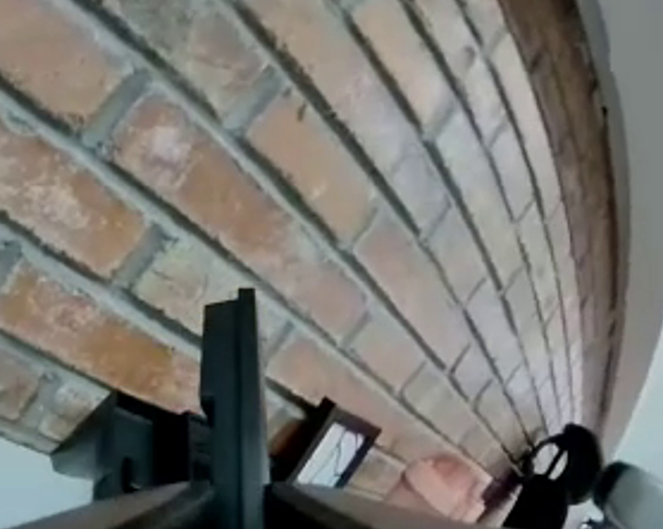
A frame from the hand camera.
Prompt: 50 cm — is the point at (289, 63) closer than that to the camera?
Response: Yep.

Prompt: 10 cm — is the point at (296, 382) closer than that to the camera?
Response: Nope.

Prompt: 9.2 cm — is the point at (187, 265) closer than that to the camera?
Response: Nope.

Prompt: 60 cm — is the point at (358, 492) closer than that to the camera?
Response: Yep.

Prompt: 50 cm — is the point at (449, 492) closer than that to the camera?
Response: Yep.

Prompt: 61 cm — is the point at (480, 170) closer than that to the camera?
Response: Yep.

